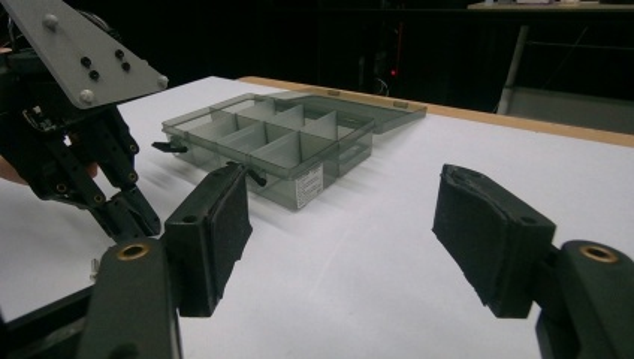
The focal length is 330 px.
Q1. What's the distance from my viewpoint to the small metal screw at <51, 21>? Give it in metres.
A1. 0.155 m.

